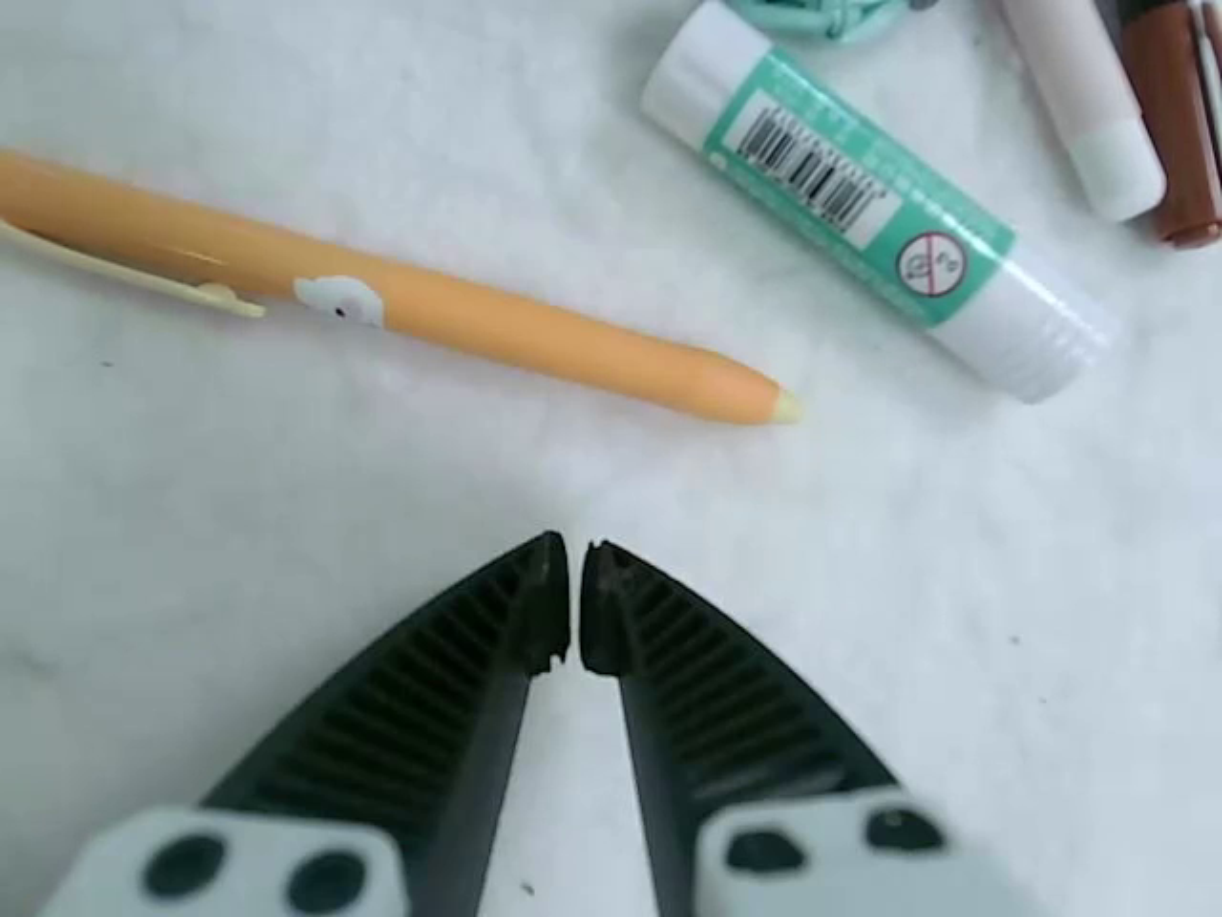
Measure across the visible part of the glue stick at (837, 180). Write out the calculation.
Physical span ≈ 8.9 cm
Opposite edges: (669, 47), (1078, 370)
Span in pixels = √((1078 - 669)² + (370 - 47)²) = 521 px
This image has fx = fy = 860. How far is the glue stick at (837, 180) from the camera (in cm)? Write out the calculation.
Depth = focal length × physical span / span in pixels = 860 × 8.9 / 521 = 14.7 cm
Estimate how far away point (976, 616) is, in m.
0.16
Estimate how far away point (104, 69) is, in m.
0.14
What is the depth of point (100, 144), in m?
0.14
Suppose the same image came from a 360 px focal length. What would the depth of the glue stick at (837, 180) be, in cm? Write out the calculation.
Depth = focal length × physical span / span in pixels = 360 × 8.9 / 521 = 6.1 cm
